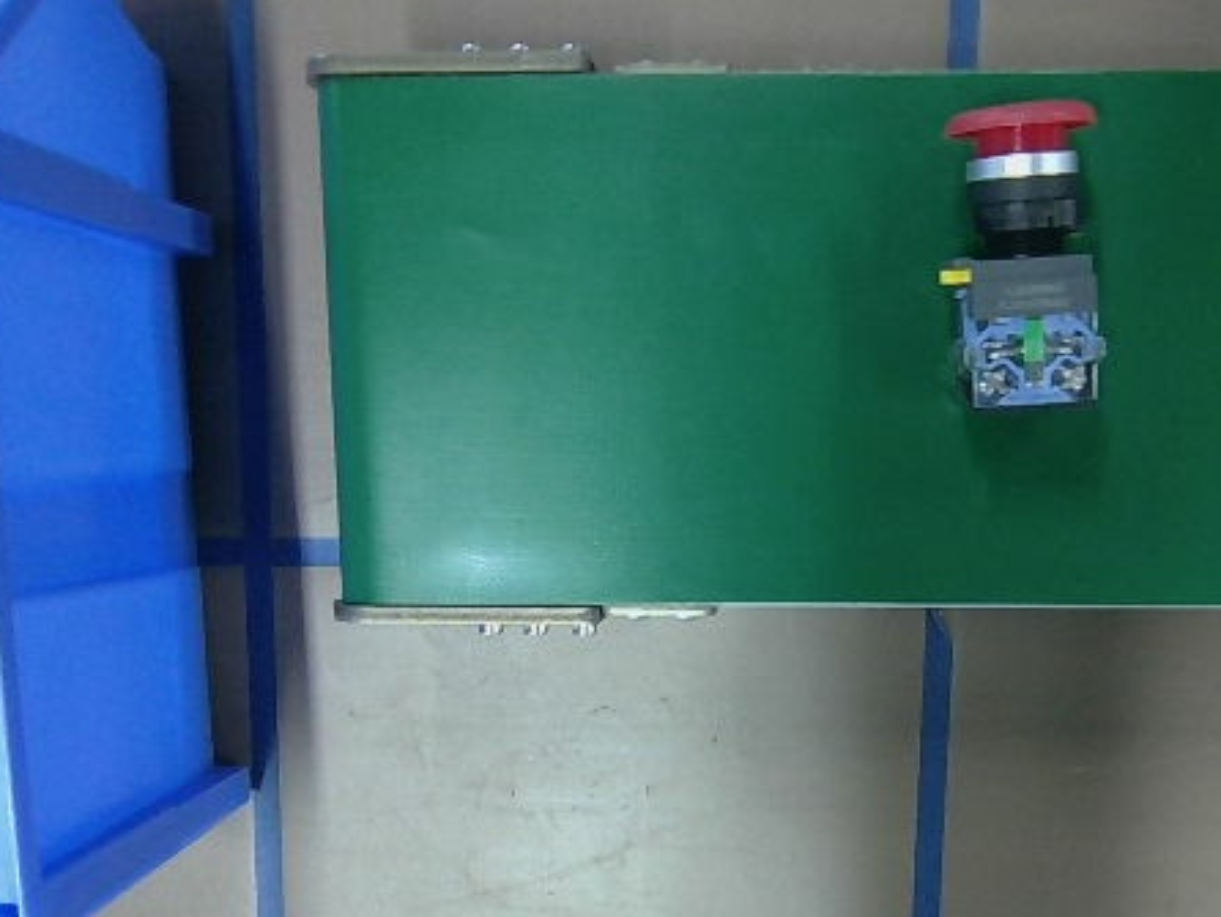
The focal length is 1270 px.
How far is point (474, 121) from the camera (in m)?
0.356
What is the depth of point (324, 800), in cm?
45.8
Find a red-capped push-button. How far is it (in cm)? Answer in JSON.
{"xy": [1006, 130], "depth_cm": 34.0}
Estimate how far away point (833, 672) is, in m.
0.446
